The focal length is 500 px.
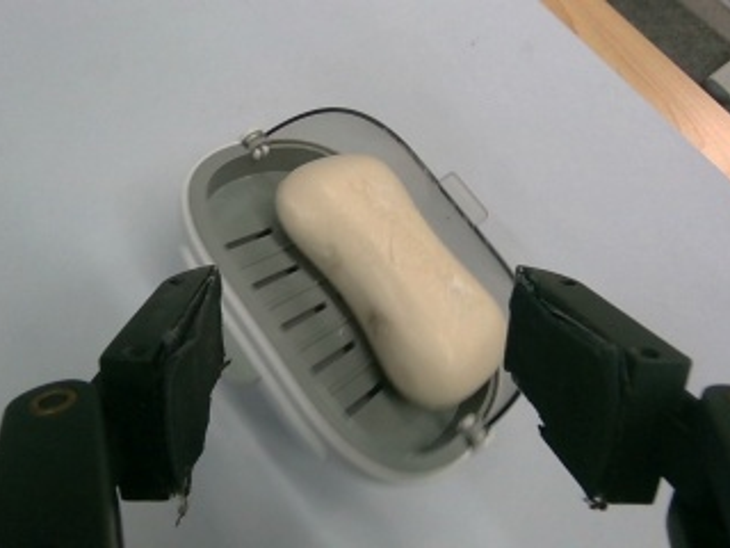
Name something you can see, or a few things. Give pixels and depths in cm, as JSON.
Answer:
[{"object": "grey slotted soap dish", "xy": [297, 332], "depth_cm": 16.9}]

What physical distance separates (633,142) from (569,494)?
0.183 meters

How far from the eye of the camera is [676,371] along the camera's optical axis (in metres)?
0.071

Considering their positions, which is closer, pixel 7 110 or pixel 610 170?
pixel 7 110

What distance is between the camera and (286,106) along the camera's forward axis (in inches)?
9.52

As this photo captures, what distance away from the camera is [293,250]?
7.14 inches

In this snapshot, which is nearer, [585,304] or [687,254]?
[585,304]

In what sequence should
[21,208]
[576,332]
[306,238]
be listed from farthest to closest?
1. [21,208]
2. [306,238]
3. [576,332]

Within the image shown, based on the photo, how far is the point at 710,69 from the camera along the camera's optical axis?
1438 millimetres

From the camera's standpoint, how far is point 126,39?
0.773 ft

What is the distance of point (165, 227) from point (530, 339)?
0.167 meters

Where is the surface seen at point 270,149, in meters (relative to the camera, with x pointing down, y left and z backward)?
(-0.048, 0.037, -0.188)

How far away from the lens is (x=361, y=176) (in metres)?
0.182

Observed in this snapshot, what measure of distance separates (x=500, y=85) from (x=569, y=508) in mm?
205

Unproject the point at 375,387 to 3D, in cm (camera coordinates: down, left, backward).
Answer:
(3.9, -0.3, -17.1)

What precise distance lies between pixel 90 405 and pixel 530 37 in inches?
11.71

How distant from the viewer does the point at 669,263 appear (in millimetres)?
254

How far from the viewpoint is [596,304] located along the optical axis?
87 mm
